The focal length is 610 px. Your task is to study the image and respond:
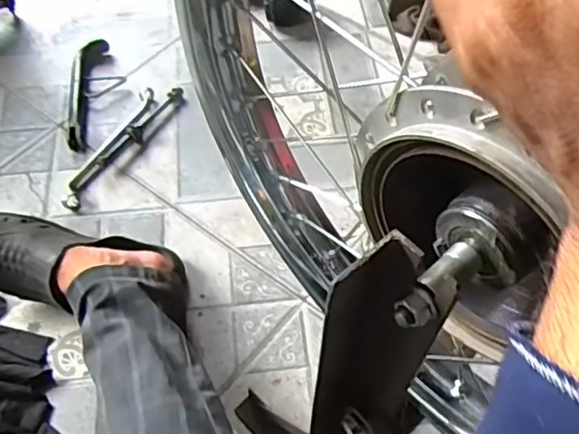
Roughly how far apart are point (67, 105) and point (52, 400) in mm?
493

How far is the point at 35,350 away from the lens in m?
0.771

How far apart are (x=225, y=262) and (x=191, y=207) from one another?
11.0 cm

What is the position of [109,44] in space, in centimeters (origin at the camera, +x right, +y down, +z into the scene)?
(-31.6, -30.3, 110.1)

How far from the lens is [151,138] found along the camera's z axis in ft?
3.221

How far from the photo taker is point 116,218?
888 millimetres

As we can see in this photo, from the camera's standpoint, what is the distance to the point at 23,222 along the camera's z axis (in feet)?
2.508

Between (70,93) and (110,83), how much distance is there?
2.70 inches

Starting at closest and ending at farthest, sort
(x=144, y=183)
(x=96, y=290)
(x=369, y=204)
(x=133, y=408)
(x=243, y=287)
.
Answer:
1. (x=369, y=204)
2. (x=133, y=408)
3. (x=96, y=290)
4. (x=243, y=287)
5. (x=144, y=183)

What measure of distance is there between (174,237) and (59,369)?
233 mm

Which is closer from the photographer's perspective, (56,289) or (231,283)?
(56,289)

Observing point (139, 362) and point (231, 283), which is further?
point (231, 283)

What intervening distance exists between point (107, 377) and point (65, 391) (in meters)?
0.149

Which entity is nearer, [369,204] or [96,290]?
[369,204]

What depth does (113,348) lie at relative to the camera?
2.155 feet

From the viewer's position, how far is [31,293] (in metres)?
0.770

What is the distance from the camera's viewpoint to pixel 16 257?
29.34 inches

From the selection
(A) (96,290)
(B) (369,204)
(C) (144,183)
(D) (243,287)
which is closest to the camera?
(B) (369,204)

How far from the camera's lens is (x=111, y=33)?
112.4 cm

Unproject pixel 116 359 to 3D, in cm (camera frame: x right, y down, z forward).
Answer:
(-18.4, 15.2, 64.6)

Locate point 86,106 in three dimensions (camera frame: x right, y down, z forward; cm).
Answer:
(-33.2, -18.0, 101.8)

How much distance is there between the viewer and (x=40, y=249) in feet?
2.432

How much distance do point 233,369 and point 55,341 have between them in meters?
0.234
